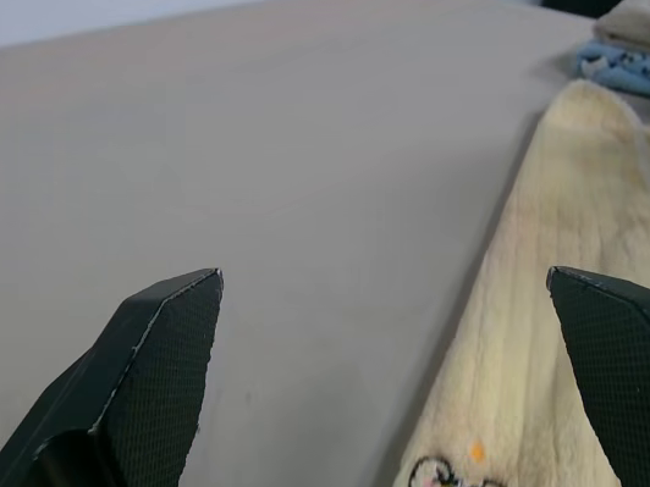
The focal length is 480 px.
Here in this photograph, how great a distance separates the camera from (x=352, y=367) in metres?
0.21

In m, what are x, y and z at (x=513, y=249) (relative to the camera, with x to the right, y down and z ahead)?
(0.103, 0.003, 0.259)

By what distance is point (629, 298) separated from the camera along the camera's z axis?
0.07m

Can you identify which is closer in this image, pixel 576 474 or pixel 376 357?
pixel 576 474

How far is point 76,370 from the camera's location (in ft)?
0.21

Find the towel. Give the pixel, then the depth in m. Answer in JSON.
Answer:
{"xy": [519, 320], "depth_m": 0.215}

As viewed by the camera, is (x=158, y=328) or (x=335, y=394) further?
(x=335, y=394)

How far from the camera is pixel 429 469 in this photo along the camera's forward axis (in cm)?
16.2

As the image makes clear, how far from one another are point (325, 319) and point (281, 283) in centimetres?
3.2

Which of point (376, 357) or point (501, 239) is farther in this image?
point (501, 239)

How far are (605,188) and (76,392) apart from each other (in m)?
0.34

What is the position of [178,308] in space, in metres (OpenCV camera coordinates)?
(-0.024, 0.011, 0.081)

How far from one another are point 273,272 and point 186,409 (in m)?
0.17

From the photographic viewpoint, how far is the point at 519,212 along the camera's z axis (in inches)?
11.32

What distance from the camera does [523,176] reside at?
0.32 metres

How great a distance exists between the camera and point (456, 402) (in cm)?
17.9

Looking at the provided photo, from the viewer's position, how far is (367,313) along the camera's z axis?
0.23 metres

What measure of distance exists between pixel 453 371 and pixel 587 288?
0.11 m
